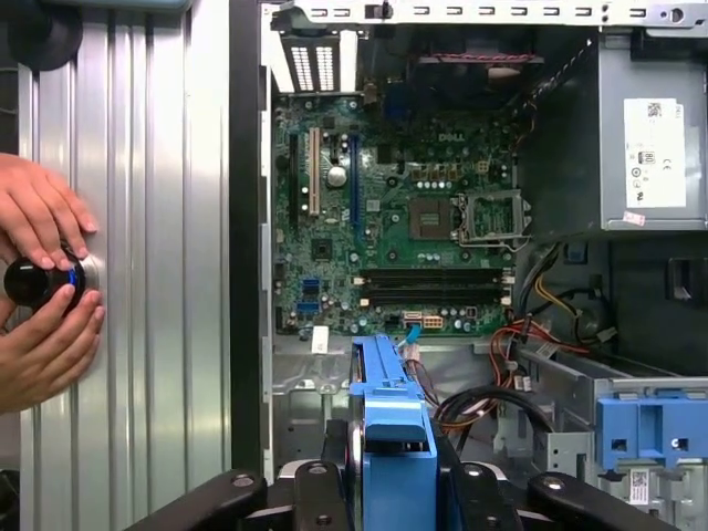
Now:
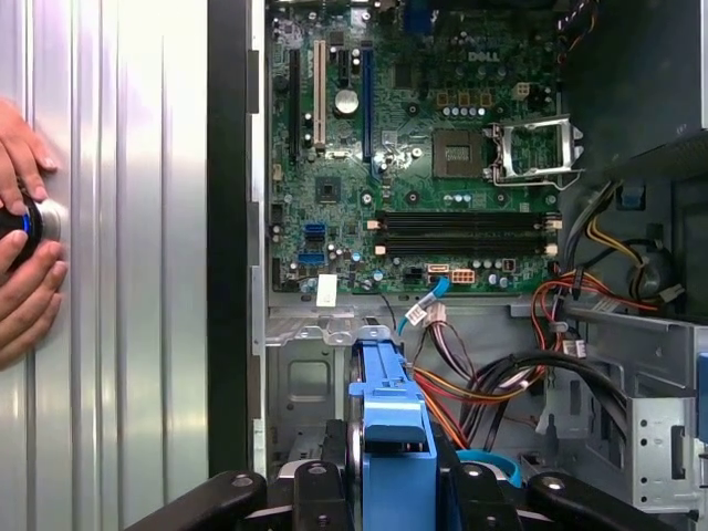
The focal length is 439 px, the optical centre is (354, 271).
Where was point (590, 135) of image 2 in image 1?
[537, 207]
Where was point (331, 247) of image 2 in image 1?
[324, 298]
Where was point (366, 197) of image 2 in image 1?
[353, 256]
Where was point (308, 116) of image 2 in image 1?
[305, 190]
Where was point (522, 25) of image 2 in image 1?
[483, 112]
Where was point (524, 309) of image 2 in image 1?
[485, 347]
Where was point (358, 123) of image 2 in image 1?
[347, 194]
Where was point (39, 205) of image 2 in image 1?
[82, 261]
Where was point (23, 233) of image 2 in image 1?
[72, 286]
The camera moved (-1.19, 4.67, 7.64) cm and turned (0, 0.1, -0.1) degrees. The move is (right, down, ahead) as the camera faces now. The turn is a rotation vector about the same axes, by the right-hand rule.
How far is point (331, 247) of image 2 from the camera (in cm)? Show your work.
Same point in image 1: (324, 298)
Lens distortion: small
With the camera's turn undone = (324, 298) rotated by (0, -0.1, 0.1) degrees = (323, 298)
Shift in y = 298 - 247 = 51 px
Pixels from centre = 298 - 271 = 27 px
Depth = (focal length * move down - pixels from centre * move ahead) / shift = (439 * 4.67 - 27 * 7.64) / 51 = (2050.13 - 206.28) / 51 = 1843.85 / 51 = 36.2 cm
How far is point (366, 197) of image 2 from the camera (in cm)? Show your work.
Same point in image 1: (353, 256)
Lens distortion: small
With the camera's turn undone = (353, 256) rotated by (0, -0.1, 0.1) degrees = (352, 256)
Shift in y = 256 - 197 = 59 px
Pixels from centre = 256 - 271 = -15 px
Depth = (focal length * move down - pixels from centre * move ahead) / shift = (439 * 4.67 - (-15) * 7.64) / 59 = (2050.13 - (-114.6)) / 59 = 2164.73 / 59 = 36.7 cm
